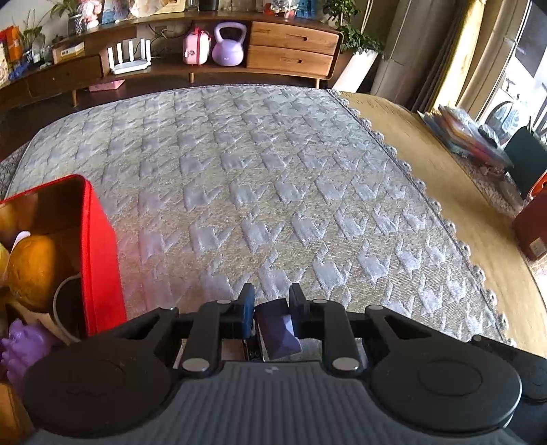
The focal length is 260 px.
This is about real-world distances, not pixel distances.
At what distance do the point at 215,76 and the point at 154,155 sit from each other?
146.7 centimetres

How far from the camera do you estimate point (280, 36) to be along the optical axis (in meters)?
1.09

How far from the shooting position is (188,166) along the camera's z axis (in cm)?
24.5

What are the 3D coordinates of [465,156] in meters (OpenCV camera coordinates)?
(0.391, -0.144, 0.391)

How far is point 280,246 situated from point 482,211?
337 millimetres

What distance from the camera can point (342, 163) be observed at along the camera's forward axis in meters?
0.28

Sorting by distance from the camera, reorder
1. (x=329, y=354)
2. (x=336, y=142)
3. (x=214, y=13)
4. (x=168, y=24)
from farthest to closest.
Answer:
(x=168, y=24) → (x=214, y=13) → (x=336, y=142) → (x=329, y=354)

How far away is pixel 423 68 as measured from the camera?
1.17m

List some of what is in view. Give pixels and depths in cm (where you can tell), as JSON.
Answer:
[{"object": "orange ball", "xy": [32, 270]}, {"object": "wooden tabletop", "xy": [478, 219], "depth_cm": 28.2}, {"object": "quilted cloth", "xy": [259, 191], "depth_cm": 23.8}, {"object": "red box", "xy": [101, 253], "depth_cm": 13.5}, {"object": "small purple faceted block", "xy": [277, 329], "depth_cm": 13.8}, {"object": "purple toy", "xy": [22, 345]}]

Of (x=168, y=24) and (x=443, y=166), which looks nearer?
(x=443, y=166)

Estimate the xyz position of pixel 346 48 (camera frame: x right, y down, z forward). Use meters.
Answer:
(0.436, -1.035, 1.166)

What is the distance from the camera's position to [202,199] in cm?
22.2

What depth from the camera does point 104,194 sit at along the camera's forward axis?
0.21 m

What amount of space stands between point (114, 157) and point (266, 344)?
24.4 centimetres

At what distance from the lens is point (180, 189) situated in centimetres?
22.5

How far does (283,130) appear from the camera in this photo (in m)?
0.31

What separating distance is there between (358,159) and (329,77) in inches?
53.49

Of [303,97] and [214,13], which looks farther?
[214,13]
